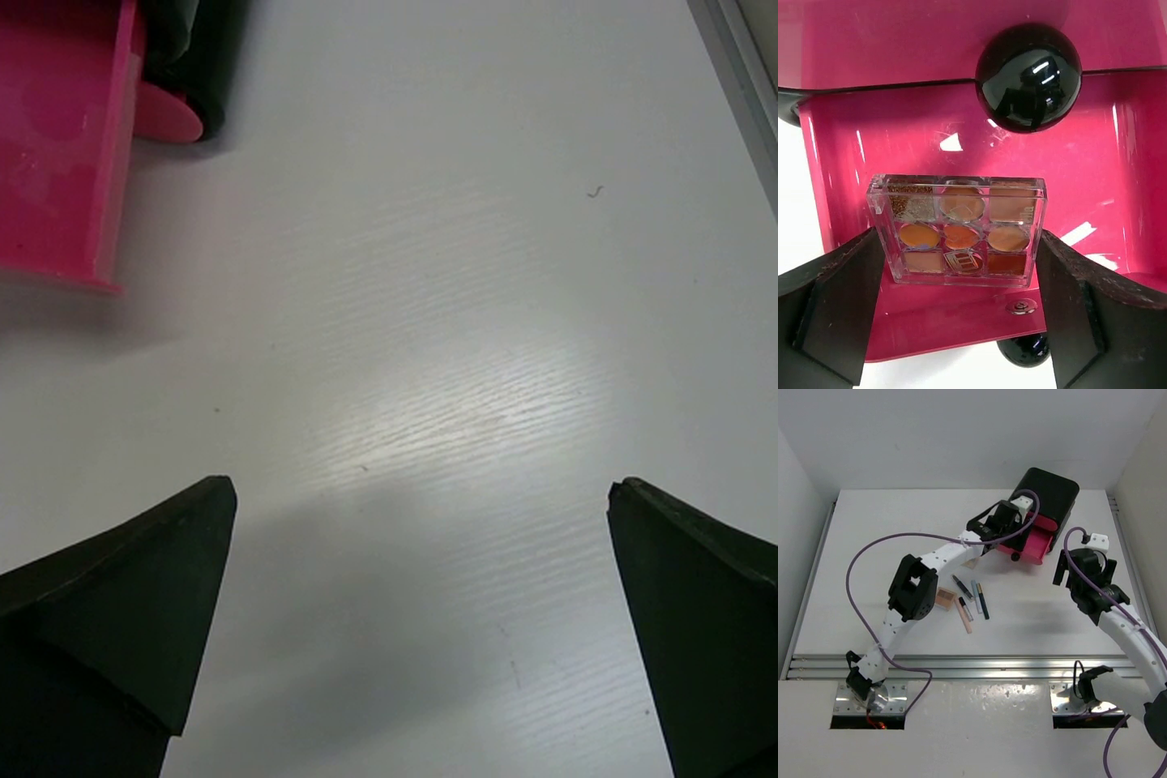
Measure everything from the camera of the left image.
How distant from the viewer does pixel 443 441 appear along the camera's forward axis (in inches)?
12.33

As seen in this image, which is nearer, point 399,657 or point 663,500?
point 663,500

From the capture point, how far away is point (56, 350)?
31.7 centimetres

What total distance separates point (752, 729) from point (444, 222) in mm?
282

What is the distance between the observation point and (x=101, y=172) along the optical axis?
9.15 inches

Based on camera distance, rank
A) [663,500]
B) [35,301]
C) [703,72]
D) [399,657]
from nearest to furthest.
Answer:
[663,500] → [399,657] → [35,301] → [703,72]

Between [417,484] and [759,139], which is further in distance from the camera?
[759,139]

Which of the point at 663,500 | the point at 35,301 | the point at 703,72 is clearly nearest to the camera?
the point at 663,500

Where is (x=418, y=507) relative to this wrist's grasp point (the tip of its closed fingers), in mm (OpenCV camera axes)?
(8, 34, 160)

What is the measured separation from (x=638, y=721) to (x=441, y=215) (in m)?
0.27

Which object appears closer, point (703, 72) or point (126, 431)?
point (126, 431)

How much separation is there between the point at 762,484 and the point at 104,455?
32.6 cm

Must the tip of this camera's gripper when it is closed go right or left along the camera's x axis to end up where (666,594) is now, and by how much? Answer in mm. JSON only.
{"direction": "right", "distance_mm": 43}

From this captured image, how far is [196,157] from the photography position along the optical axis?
0.33m

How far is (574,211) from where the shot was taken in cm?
33.2

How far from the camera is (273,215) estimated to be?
1.080 ft

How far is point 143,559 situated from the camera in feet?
0.34

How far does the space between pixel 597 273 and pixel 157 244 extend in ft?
0.73

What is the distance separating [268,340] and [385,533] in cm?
11.0

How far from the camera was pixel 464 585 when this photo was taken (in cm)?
30.3

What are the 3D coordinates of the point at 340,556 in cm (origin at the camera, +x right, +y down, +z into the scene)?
(-2.2, 8.0, 30.5)

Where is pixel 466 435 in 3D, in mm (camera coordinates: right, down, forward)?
(38, 23, 314)

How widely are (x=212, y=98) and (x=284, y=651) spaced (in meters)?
0.26

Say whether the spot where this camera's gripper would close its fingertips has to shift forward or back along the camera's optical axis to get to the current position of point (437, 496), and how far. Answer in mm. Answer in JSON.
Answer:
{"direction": "forward", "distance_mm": 161}

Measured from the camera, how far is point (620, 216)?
332mm

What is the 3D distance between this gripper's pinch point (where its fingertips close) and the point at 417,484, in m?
0.16

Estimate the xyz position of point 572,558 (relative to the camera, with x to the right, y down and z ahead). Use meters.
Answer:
(0.090, 0.083, 0.305)
